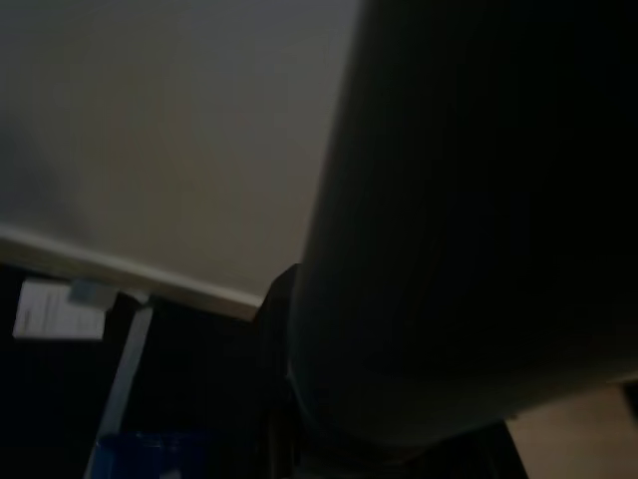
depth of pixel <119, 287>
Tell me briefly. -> Approximately 78.2 cm.
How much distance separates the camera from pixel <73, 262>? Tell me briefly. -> Somewhere near 71.4 cm.
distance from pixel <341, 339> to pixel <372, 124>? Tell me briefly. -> 5.1 cm or so.
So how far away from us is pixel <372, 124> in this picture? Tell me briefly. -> Roughly 9.3 cm from the viewpoint.
